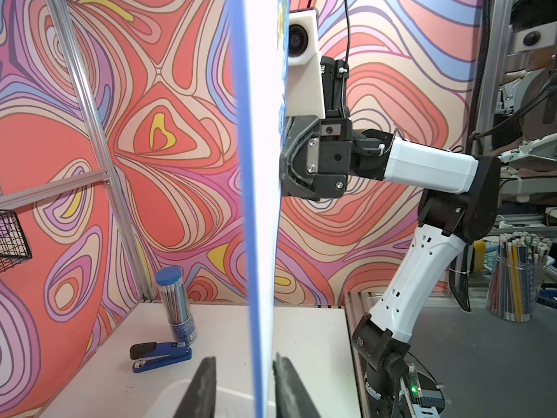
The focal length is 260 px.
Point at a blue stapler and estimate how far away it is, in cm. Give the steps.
Location: (152, 356)
Endpoints: (131, 359), (190, 348)
Size in pixels = √((190 - 131)² + (359 - 348)²) = 60 px
True size ≈ 15.5 cm
Distance = focal length · true size / size in pixels = 260 · 15.5 / 60 = 67.2 cm
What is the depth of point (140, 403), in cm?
59.3
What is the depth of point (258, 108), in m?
0.060
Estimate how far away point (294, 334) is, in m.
0.695
